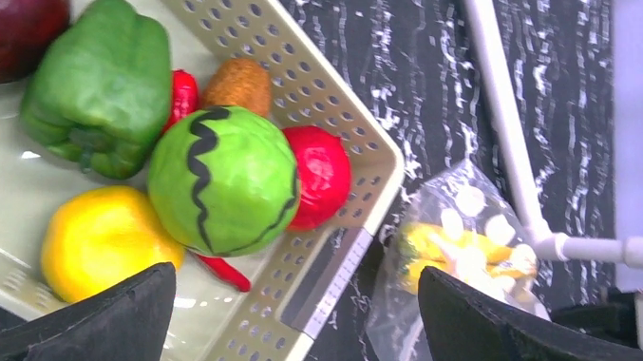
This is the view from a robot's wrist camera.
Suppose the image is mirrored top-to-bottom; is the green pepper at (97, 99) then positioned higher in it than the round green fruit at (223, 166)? No.
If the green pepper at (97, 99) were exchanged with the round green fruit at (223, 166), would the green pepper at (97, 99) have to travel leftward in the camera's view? No.
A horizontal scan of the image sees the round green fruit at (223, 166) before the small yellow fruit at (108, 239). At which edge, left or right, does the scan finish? Left.
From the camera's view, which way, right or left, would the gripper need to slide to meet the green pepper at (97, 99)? Left.
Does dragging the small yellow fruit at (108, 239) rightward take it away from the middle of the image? No.
